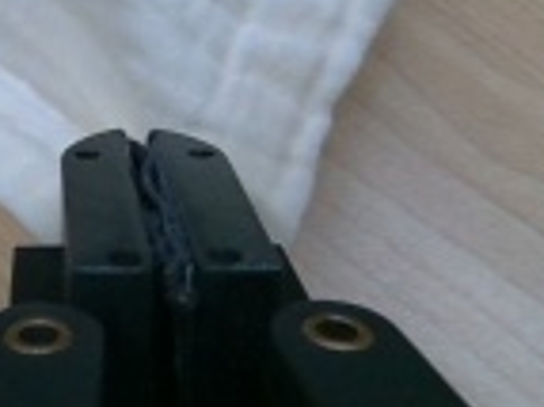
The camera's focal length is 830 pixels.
<question>How far is pixel [515, 96] from me, looking through this camera? Tell me briefly.</question>
<answer>Looks like 0.173 m.</answer>
<question>How far is pixel [446, 161] from me, looking through this camera? Tell me briefly.</question>
<answer>Looks like 0.166 m.</answer>
<question>How far is pixel [279, 119] from me, looking through this camera? Tell me briefly.</question>
<answer>Looks like 0.140 m.</answer>
<question>How far is pixel [466, 89] from me, looking through this camera? Tell me briefly.</question>
<answer>Looks like 0.173 m.</answer>
<question>How far is pixel [123, 180] from me, looking through this camera? Tell me briefly.</question>
<answer>Looks like 0.091 m.</answer>
